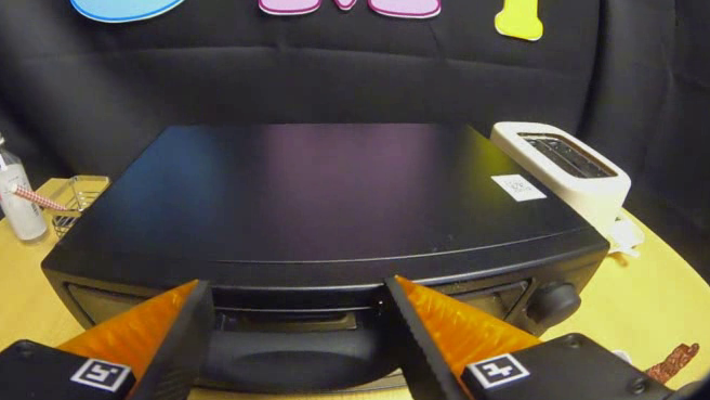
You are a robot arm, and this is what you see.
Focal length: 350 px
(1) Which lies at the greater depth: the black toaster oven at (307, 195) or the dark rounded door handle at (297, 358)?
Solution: the black toaster oven
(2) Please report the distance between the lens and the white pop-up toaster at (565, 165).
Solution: 0.358 metres
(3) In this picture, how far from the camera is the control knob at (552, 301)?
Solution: 0.187 metres
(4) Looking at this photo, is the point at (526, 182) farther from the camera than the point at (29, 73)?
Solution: no
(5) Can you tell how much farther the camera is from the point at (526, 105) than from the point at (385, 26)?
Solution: 0.175 metres
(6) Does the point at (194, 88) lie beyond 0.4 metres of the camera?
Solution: yes
